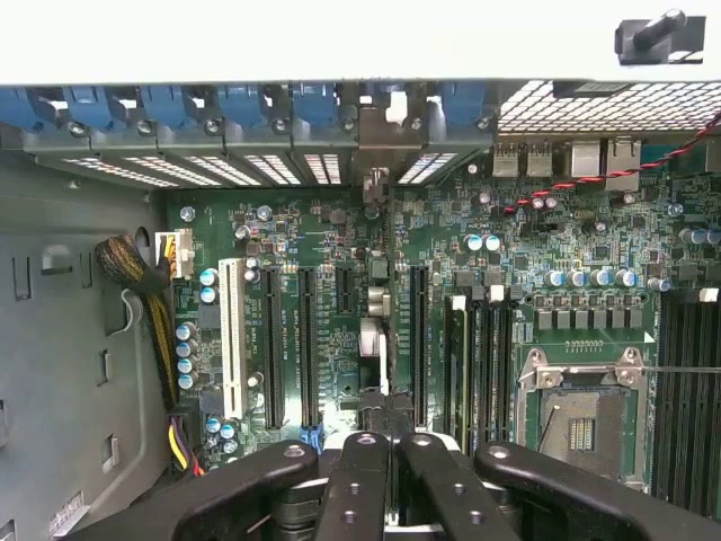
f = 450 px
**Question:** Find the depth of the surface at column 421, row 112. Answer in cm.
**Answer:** About 13.2 cm.

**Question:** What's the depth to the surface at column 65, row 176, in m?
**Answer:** Its depth is about 0.162 m.

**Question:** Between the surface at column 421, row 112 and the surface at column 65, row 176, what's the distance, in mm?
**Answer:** About 131 mm.

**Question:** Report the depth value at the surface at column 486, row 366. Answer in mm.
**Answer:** It's about 248 mm away.

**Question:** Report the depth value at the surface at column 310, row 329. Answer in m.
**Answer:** Roughly 0.245 m.

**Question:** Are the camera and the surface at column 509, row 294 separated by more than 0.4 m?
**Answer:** no

